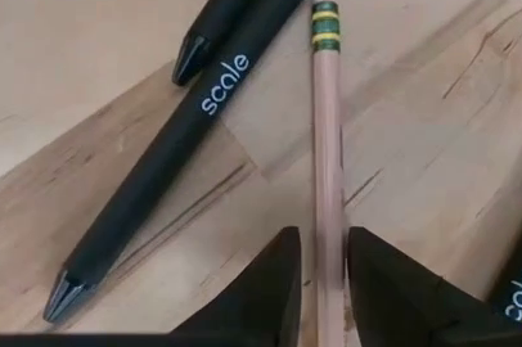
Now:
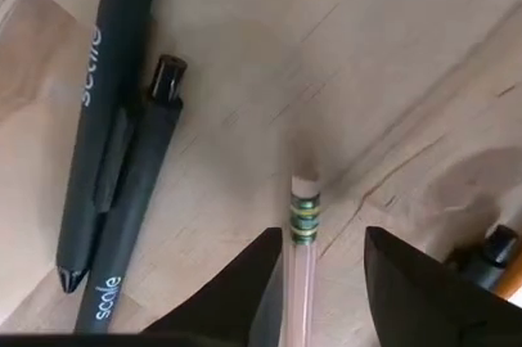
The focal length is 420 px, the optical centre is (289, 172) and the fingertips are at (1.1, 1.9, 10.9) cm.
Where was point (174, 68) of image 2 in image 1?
out of view
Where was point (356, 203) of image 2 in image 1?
[477, 45]
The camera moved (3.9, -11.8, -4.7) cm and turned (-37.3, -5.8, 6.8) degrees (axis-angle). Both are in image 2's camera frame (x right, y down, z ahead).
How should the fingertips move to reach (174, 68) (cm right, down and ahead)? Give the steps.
Same point in image 1: out of view, so can't triangulate
Estimated depth: about 9.0 cm
Right of the camera = (x - centre x) * depth / focal length = (174 - 289) * 9.0 / 420 = -2.5 cm
Down from the camera = (y - centre y) * depth / focal length = (68 - 172) * 9.0 / 420 = -2.2 cm
From the fingertips = (right, down, depth) - fingertips = (-2.5, -2.2, 9.0) - (1.1, 1.9, 10.9) = (-3.6, -4.1, -1.9) cm
Is that point where the fingertips would close? no
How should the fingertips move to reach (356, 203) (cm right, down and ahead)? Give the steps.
Same point in image 1: (477, 45)
Lens distortion: small
Corrected for the turn = (477, 45) rotated by (37.3, 5.8, -6.8) degrees = (636, -500)
Shift in y = -500 - 203 = -703 px
Pixels from centre = -500 - 172 = -672 px
Depth = (focal length * move down - pixels from centre * move ahead) / shift = (420 * (-11.8) - (-672) * (-4.7)) / (-703) = (-4956 - 3158.4) / (-703) = -8114.4 / (-703) = 11.5 cm
Right of the camera = (x - centre x) * depth / focal length = (356 - 289) * 11.5 / 420 = 1.8 cm
Down from the camera = (y - centre y) * depth / focal length = (203 - 172) * 11.5 / 420 = 0.8 cm
From the fingertips = (right, down, depth) - fingertips = (1.8, 0.8, 11.5) - (1.1, 1.9, 10.9) = (0.7, -1.1, 0.6) cm
Is that point where the fingertips would close? maybe
